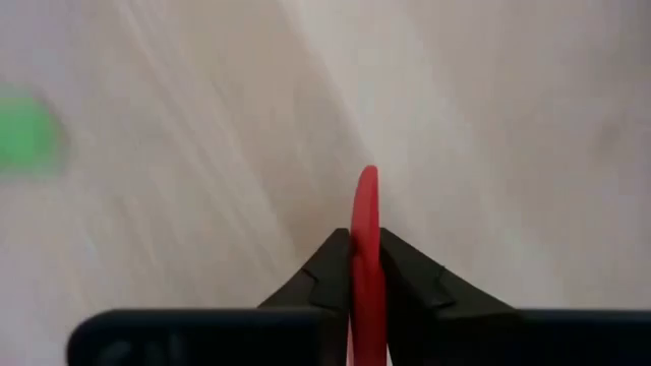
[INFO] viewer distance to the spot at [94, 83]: 148 mm
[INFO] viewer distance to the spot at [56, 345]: 139 mm
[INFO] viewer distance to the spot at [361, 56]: 149 mm
